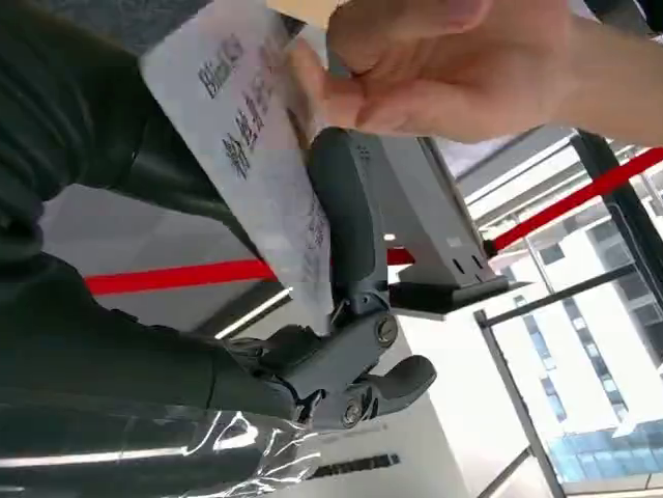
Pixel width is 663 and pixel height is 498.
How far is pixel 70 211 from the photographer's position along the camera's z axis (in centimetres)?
192.2

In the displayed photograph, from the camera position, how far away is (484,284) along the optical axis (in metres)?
1.176

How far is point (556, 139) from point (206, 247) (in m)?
2.380

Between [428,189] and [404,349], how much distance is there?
1.925 meters

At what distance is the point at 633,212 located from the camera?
8.793 ft

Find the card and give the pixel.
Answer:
[259,156]

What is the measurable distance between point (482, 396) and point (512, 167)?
1.677 meters

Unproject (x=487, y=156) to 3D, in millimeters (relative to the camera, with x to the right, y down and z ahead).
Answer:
(1104, -656, 3114)

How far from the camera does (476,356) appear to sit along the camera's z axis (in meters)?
3.406

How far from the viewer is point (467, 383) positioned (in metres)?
3.206

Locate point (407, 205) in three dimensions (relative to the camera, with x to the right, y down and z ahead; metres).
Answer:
(0.207, -0.116, 1.203)

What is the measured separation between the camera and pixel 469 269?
1.184 m

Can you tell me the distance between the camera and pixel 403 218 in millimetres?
1221

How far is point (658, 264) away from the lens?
2.580 m

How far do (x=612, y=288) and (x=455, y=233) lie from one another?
8.421 ft
